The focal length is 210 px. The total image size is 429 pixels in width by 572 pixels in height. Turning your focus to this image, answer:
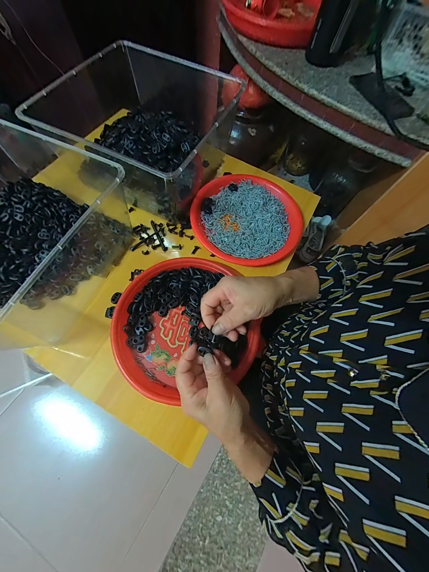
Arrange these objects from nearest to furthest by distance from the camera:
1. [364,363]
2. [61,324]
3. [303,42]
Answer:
[364,363], [61,324], [303,42]

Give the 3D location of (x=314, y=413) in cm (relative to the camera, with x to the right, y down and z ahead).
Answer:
(10.6, 13.5, 22.0)

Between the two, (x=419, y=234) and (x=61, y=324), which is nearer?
(x=419, y=234)

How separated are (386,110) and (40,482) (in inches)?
61.49

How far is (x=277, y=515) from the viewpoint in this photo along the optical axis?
24.0 centimetres

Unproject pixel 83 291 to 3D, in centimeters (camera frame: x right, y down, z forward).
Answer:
(-24.0, 0.9, 37.8)

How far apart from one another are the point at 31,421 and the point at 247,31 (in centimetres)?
153.5

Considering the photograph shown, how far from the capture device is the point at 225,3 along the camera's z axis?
1.979 feet

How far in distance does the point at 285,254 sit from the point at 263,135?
0.912m

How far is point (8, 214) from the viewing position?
389 mm

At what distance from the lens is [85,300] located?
372mm

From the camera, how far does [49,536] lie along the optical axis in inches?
25.06

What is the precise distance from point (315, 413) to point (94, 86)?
99.1cm

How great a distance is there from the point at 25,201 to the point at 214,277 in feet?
1.285

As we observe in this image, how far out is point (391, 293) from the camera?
0.218 meters

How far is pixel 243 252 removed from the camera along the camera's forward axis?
41.3 centimetres

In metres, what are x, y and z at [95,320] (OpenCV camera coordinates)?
(-0.208, 0.061, 0.362)

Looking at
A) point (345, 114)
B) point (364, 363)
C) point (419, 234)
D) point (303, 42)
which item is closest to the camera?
point (364, 363)

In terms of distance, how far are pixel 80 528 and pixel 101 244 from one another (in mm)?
957

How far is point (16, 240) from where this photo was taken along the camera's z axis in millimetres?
382

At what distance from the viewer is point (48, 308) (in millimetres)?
364

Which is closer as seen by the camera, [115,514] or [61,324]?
[61,324]

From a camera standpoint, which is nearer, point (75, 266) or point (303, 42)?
point (75, 266)
